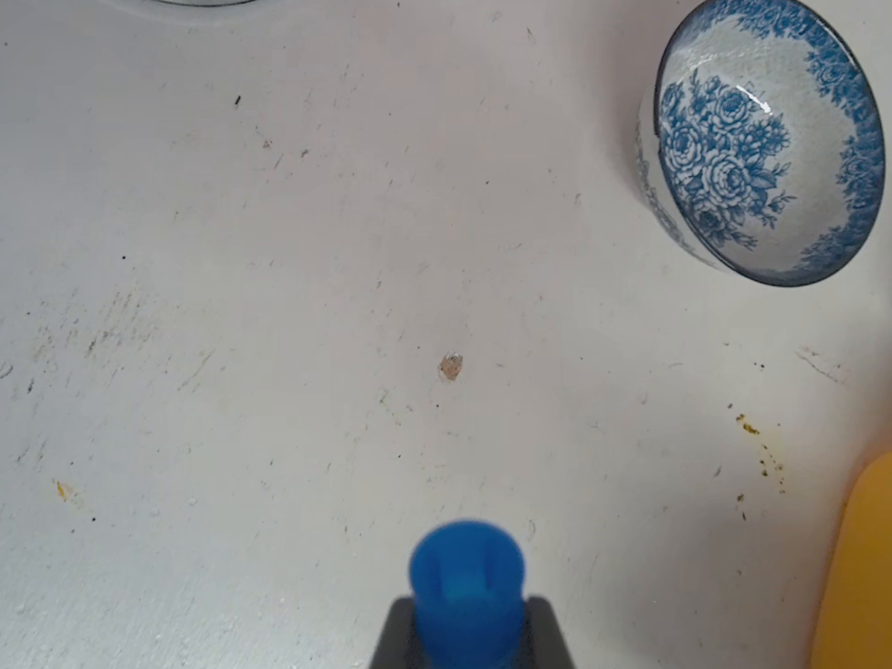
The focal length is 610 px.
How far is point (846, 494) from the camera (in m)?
0.322
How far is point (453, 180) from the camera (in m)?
0.280
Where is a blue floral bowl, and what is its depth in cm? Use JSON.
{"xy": [762, 120], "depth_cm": 29.9}
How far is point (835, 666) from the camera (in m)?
0.284
